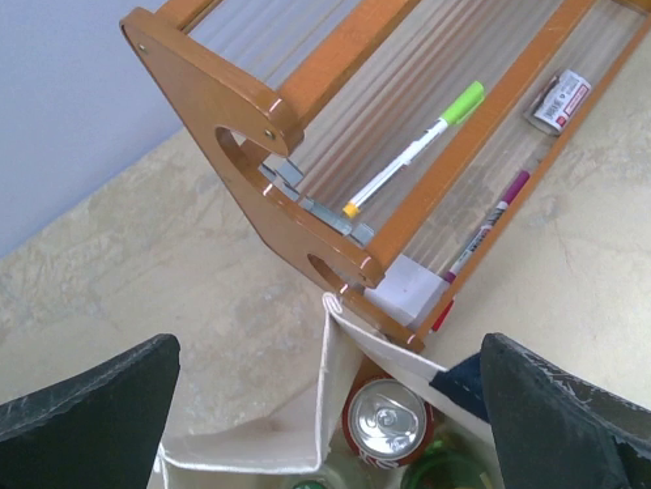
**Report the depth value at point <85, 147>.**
544 millimeters, roughly.

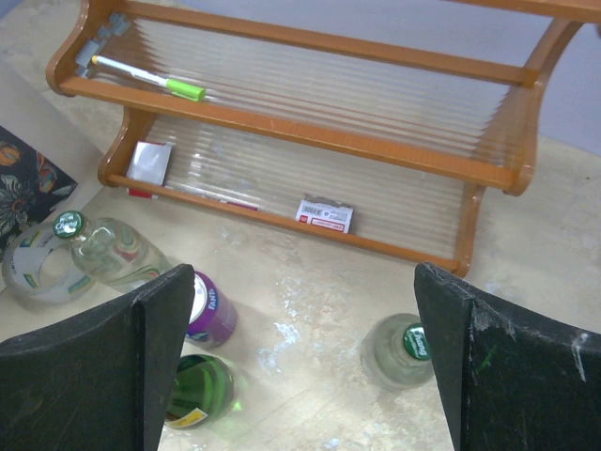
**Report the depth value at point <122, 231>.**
367 millimeters, roughly.

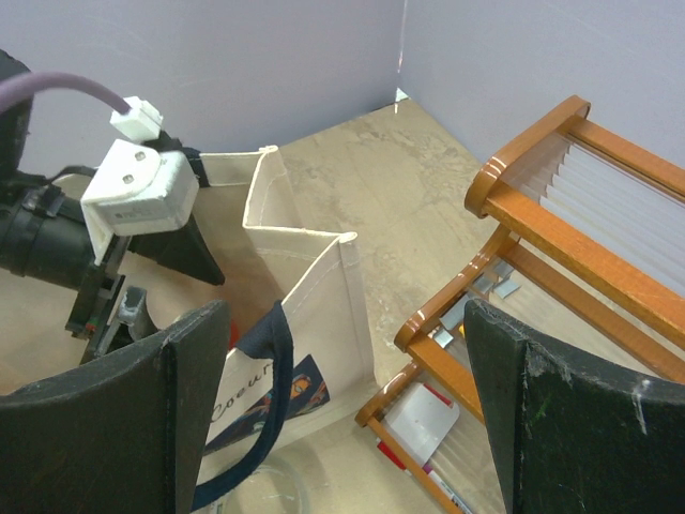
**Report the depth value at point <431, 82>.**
696 millimeters, roughly.

